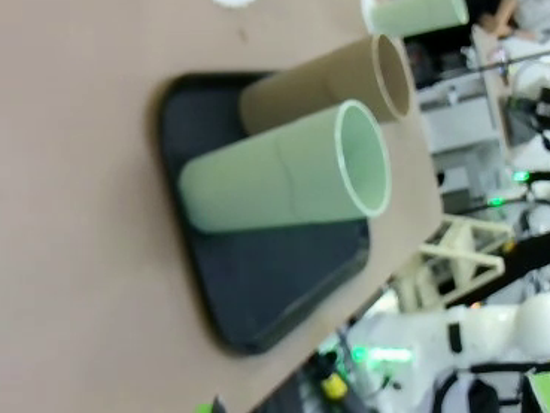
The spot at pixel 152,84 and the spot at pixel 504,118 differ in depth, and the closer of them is the spot at pixel 152,84.
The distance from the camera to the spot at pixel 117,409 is 36.1 centimetres.
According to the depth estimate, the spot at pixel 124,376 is 37.5 centimetres from the camera.
